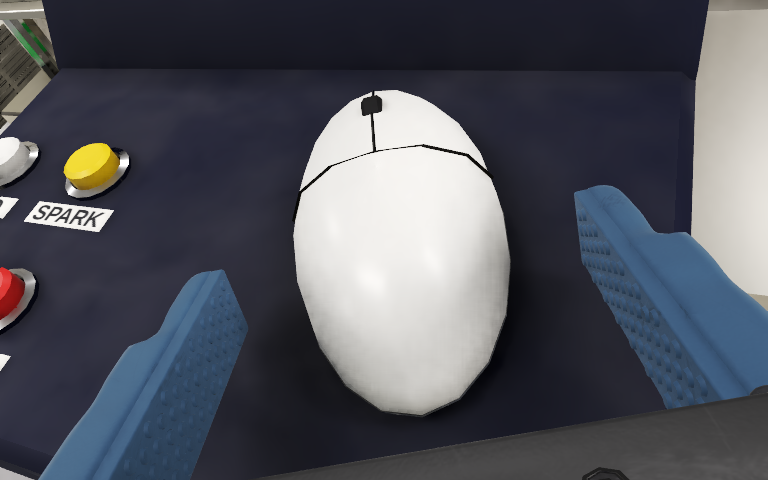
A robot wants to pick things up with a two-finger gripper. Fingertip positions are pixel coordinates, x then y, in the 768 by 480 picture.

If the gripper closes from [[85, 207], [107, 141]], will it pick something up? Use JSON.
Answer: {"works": true}

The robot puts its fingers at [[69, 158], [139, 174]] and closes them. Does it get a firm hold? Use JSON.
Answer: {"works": true}

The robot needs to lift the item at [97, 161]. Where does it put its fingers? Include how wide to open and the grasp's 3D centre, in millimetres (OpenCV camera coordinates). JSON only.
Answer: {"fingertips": [[52, 205], [143, 140]], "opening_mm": 43, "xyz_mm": [-116, -28, 236]}

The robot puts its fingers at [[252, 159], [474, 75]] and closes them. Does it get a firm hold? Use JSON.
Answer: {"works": false, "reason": "slips"}

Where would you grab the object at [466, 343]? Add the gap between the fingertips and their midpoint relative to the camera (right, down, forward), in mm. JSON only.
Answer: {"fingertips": [[269, 288], [539, 203]], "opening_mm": 82, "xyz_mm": [6, 2, 169]}

